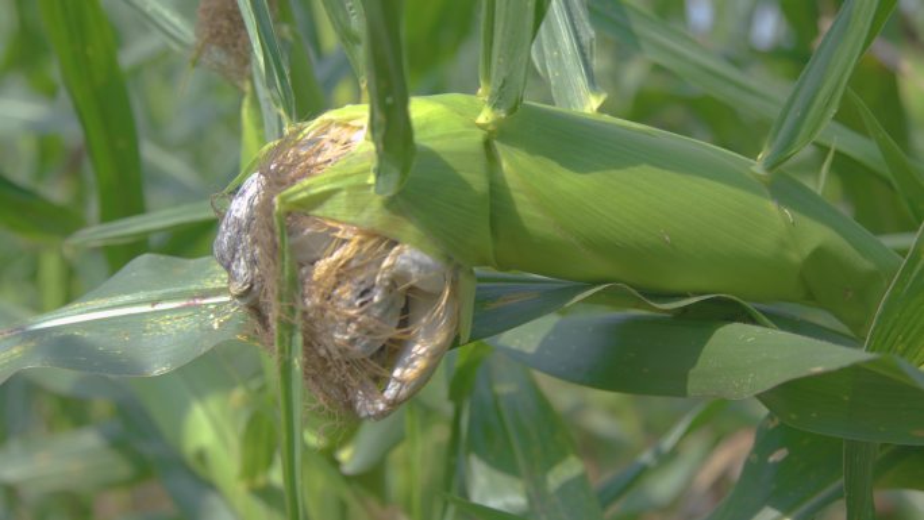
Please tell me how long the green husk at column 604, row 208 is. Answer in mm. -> 210 millimeters.
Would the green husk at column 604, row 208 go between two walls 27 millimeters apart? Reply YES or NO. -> NO.
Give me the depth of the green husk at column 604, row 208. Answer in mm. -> 566 millimeters.
